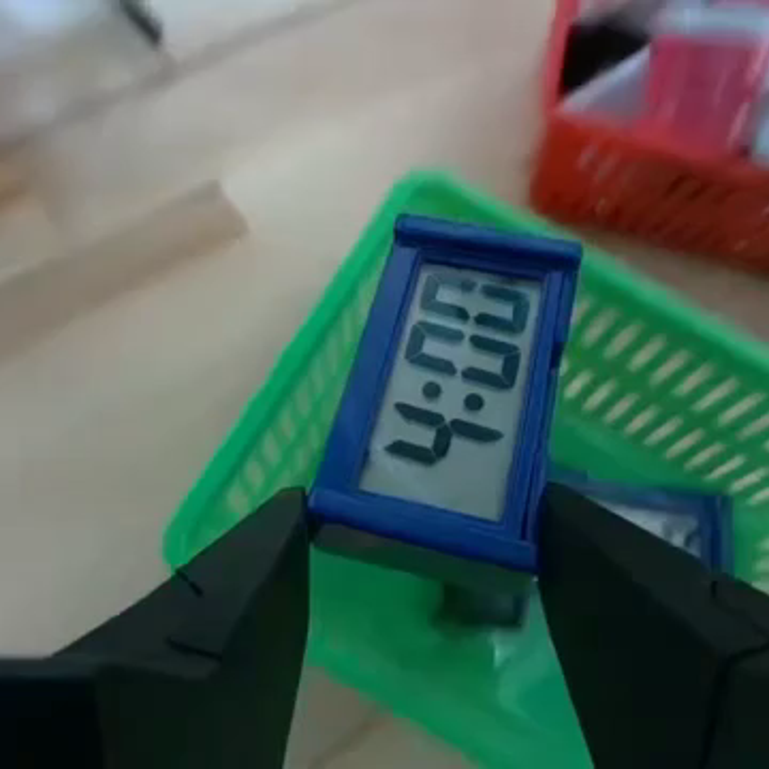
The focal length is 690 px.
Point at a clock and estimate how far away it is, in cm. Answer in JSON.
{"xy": [428, 490], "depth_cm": 10.5}
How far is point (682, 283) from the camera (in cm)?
23.4
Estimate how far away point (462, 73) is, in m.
0.251
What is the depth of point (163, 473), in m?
0.194
